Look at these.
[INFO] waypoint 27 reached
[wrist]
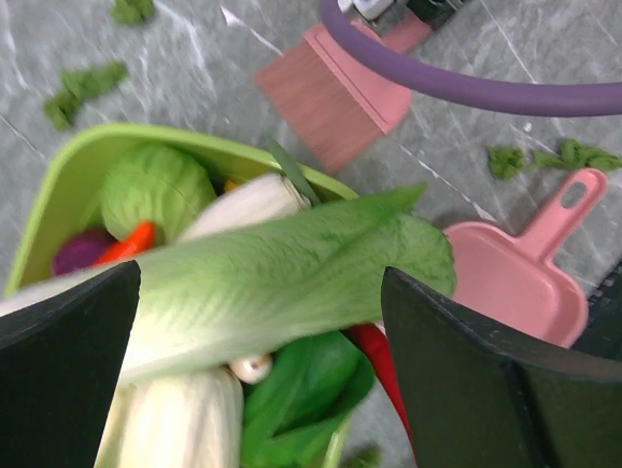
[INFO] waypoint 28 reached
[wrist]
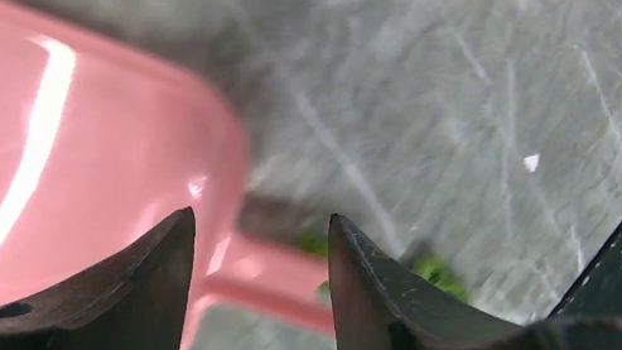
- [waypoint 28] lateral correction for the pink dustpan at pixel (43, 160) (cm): left: 9.3
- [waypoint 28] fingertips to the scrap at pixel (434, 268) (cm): 13.2
